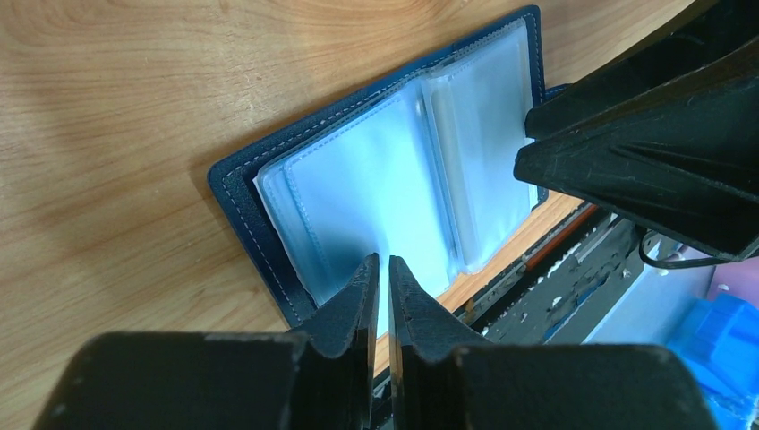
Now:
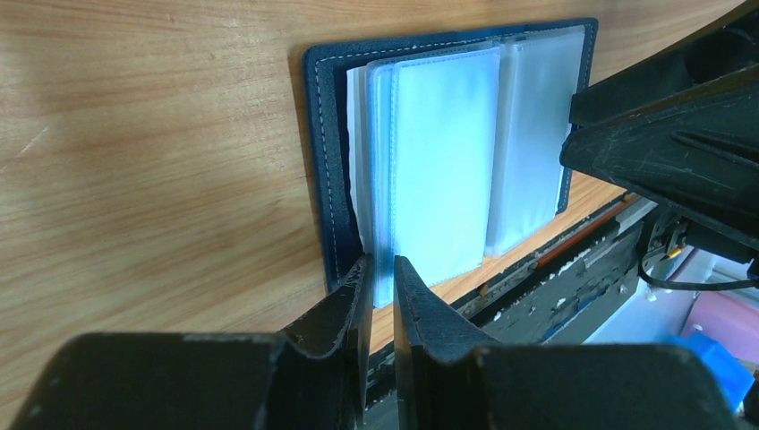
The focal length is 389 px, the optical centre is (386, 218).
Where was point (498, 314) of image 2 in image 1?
[486, 330]
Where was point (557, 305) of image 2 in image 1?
[552, 305]
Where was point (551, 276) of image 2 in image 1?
[540, 279]
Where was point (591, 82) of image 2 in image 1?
[547, 86]
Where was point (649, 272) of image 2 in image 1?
[651, 253]
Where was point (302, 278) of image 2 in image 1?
hidden
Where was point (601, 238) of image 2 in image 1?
[592, 229]
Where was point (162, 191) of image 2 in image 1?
[69, 314]
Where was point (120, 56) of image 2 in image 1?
out of view
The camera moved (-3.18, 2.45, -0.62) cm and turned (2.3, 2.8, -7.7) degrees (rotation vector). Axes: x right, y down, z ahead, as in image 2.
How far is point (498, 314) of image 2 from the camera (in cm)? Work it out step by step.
Match in image 1: (486, 330)
Lens distortion: small
Corrected for the turn = (486, 330) rotated by (-2.3, -2.8, 7.7) degrees = (450, 357)
Parallax in x = 450 - 498 = -48 px
Pixels from centre = 450 - 386 = 64 px
Depth = (focal length * move right - pixels from centre * move ahead) / parallax = (389 * (-3.18) - 64 * (-0.62)) / (-48) = (-1237.02 - (-39.68)) / (-48) = -1197.34 / (-48) = 24.9 cm
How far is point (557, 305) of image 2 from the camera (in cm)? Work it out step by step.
Match in image 1: (552, 305)
Lens distortion: small
Corrected for the turn = (552, 305) rotated by (-2.3, -2.8, 7.7) degrees = (518, 340)
Parallax in x = 518 - 557 = -39 px
Pixels from centre = 518 - 386 = 132 px
Depth = (focal length * move right - pixels from centre * move ahead) / parallax = (389 * (-3.18) - 132 * (-0.62)) / (-39) = (-1237.02 - (-81.84)) / (-39) = -1155.18 / (-39) = 29.6 cm
